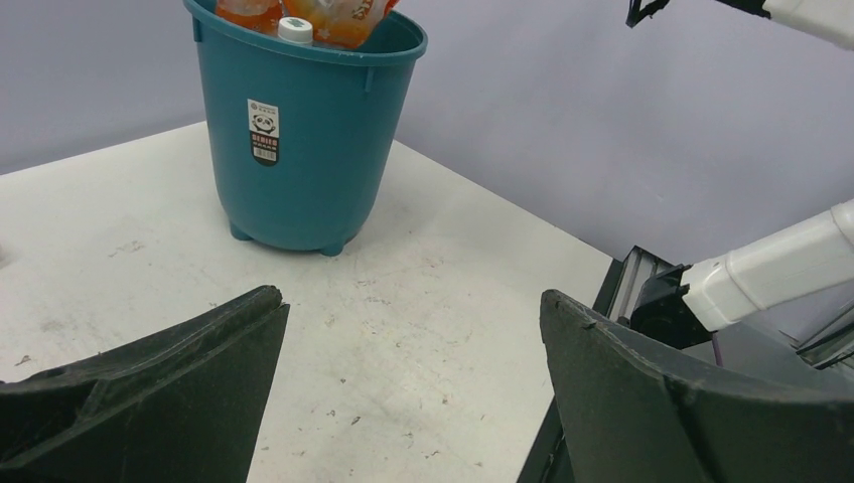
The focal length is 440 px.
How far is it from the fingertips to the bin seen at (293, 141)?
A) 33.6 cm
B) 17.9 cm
A)
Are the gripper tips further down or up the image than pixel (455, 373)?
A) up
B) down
A)
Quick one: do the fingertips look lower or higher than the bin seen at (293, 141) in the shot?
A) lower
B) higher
A)
